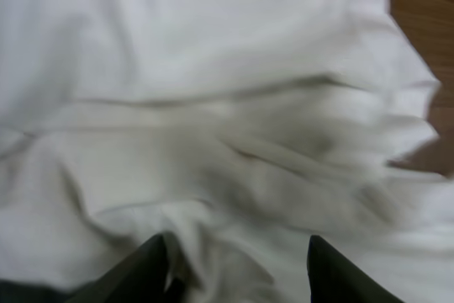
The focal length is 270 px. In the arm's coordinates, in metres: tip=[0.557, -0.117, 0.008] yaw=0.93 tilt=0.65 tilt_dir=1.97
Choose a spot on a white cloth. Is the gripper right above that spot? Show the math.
White cloth: at (203, 119)
Where the gripper would land: (214, 234)
Gap right in the image ≈ -0.006 m
Gap up in the image ≈ 0.052 m
Image right, in the arm's axes = (cos(yaw), sin(yaw)) = (cos(0.93), sin(0.93)) = (0.598, 0.802)
Image up, in the arm's axes = (-sin(yaw), cos(yaw)) = (-0.802, 0.598)
Move = gap right × image right + gap up × image up = -0.006 × (0.598, 0.802) + 0.052 × (-0.802, 0.598) = (-0.045, 0.026) m
Goal = tip + move = (0.557, -0.117) + (-0.045, 0.026) = (0.512, -0.091) m
Length of the move = √((-0.045)² + 0.026²) = 0.052 m
Lined up (within 0.02 m)? 0.052 ≥ 0.02, so no
